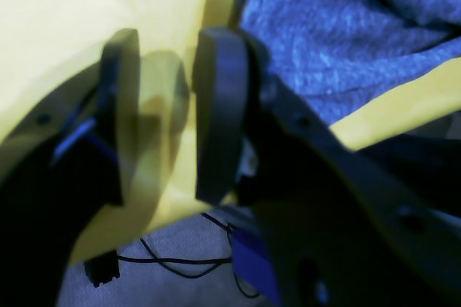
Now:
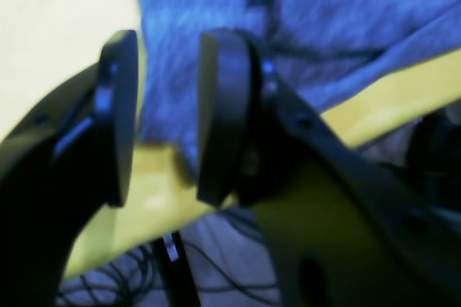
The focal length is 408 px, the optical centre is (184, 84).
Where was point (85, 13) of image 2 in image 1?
out of view
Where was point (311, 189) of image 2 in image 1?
on the gripper
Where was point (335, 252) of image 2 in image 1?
on the gripper
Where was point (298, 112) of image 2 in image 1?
on the gripper
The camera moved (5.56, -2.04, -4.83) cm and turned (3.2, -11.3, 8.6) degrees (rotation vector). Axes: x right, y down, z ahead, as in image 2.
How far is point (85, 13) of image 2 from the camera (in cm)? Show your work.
In image 1: out of view, so can't triangulate
Estimated depth ≈ 17.6 cm
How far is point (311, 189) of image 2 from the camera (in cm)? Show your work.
In image 1: it moves with the camera, so can't triangulate
Estimated depth ≈ 7.6 cm
